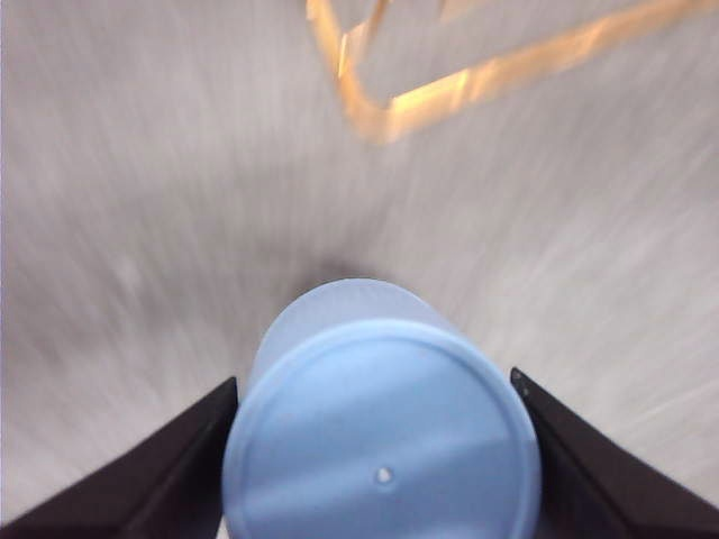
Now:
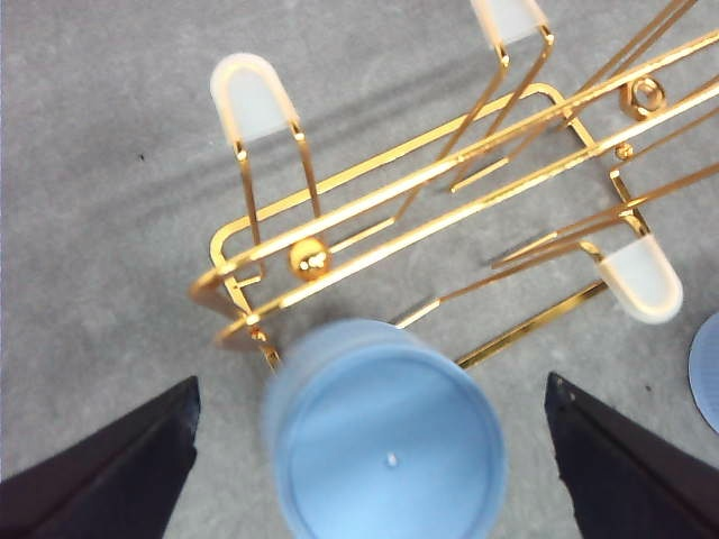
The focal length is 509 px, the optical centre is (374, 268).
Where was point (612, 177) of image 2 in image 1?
out of view
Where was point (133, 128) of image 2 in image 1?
out of view
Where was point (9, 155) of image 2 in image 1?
out of view
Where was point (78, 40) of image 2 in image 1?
out of view
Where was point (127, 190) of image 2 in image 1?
out of view
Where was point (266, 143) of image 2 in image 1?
out of view
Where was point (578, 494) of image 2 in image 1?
on the gripper
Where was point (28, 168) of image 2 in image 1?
out of view
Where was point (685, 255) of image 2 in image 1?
out of view
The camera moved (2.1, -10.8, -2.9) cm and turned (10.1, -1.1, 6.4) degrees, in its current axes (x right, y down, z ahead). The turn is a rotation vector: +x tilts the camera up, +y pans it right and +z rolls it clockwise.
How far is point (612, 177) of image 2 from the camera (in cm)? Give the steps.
In image 1: out of view, so can't triangulate
Depth by eye ≈ 31.9 cm
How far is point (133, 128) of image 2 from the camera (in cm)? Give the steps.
In image 1: out of view, so can't triangulate
Depth by eye ≈ 28.9 cm
